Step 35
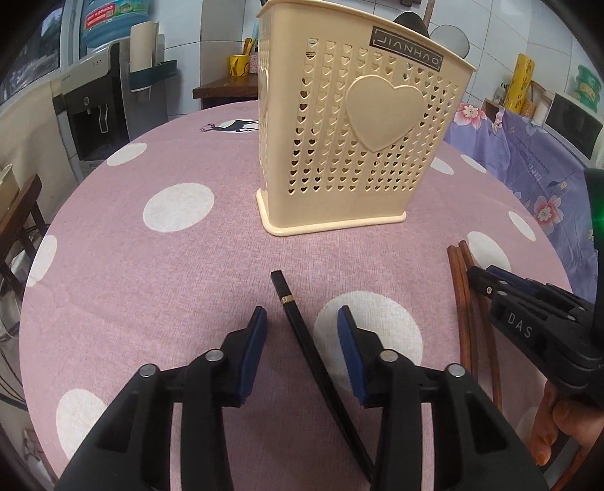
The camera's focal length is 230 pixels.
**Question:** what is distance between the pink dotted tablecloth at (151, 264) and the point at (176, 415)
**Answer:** About 10 centimeters.

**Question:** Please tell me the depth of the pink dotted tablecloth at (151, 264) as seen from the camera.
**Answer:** Looks like 14 centimeters.

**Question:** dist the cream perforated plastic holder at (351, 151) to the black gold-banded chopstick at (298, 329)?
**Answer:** That's roughly 11 centimeters.

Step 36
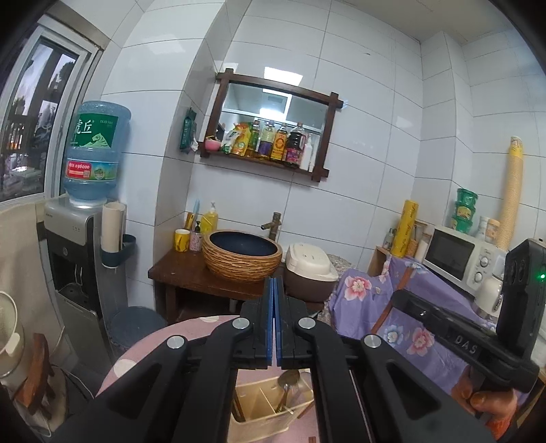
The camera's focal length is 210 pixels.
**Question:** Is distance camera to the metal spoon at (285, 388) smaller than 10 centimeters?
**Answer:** No.

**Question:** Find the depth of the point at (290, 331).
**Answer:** The point at (290, 331) sits about 8 centimeters away.

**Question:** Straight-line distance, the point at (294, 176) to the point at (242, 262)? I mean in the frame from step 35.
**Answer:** 7 centimeters or so.

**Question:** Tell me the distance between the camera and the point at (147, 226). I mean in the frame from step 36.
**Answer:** Maybe 79 centimeters.

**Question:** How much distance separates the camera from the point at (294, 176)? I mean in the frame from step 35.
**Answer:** Roughly 14 centimeters from the viewpoint.

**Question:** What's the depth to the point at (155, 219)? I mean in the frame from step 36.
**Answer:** Depth: 80 centimeters.

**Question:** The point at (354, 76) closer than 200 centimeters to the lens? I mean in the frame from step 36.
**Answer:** Yes.

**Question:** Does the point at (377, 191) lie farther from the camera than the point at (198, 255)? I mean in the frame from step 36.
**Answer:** Yes.

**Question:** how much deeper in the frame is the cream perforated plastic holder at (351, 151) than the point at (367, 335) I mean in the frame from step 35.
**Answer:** Approximately 4 centimeters.

